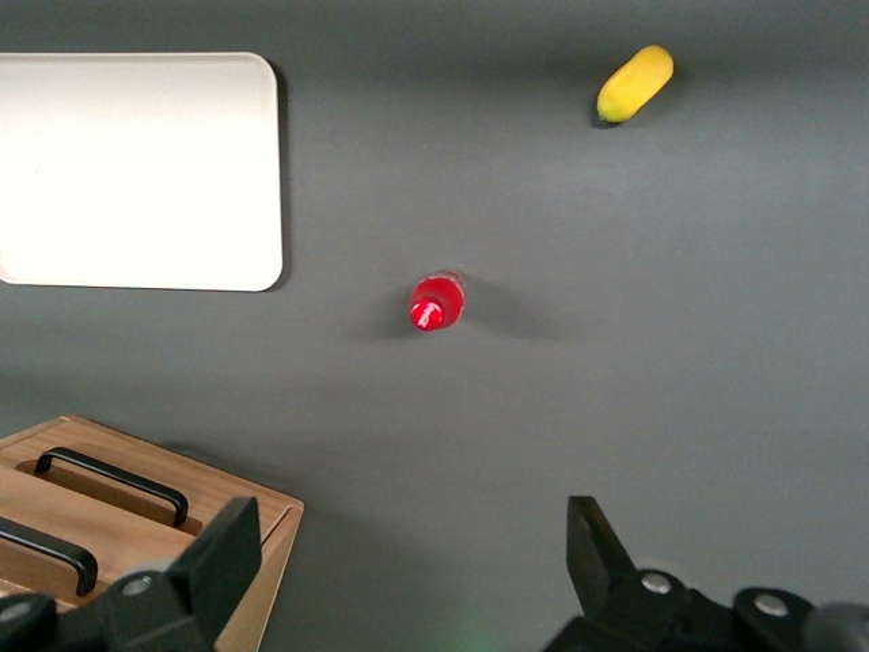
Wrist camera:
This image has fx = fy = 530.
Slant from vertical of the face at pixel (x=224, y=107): 89°
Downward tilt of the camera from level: 79°
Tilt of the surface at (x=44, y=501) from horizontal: 87°
